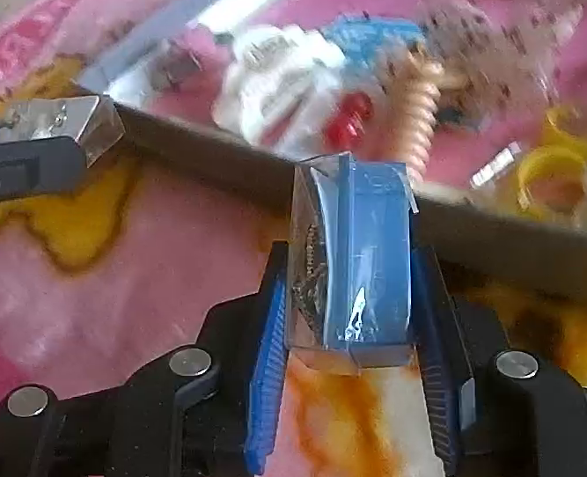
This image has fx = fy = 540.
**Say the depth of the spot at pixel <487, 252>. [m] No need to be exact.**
0.18 m

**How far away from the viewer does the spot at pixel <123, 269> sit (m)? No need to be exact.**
0.24 m

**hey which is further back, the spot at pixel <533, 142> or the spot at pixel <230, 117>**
the spot at pixel <230, 117>

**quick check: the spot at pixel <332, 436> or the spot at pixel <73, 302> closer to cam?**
the spot at pixel <332, 436>

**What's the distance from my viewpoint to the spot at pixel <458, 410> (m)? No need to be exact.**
0.07 m

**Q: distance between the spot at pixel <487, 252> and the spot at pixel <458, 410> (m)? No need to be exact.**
0.12 m

